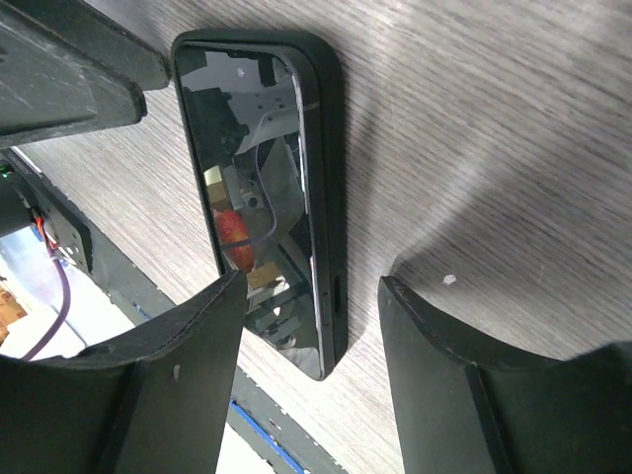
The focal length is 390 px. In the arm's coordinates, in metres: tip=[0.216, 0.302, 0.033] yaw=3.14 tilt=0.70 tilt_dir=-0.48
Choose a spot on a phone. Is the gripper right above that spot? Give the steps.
Phone: at (262, 93)
Going straight down, the gripper lands at: (310, 283)
Gap right in the image ≈ -0.017 m
Gap up in the image ≈ 0.068 m
Image right, in the arm's axes = (cos(yaw), sin(yaw)) = (cos(3.14), sin(3.14)) = (-1.000, 0.002)
Image up, in the arm's axes = (-sin(yaw), cos(yaw)) = (-0.002, -1.000)
Move = gap right × image right + gap up × image up = -0.017 × (-1.000, 0.002) + 0.068 × (-0.002, -1.000) = (0.017, -0.068) m
Target = tip + move = (0.216, 0.302) + (0.017, -0.068) = (0.233, 0.234) m
Length of the move = √(0.017² + (-0.068)²) = 0.070 m
Lined up (within 0.02 m)? 0.070 ≥ 0.02, so no
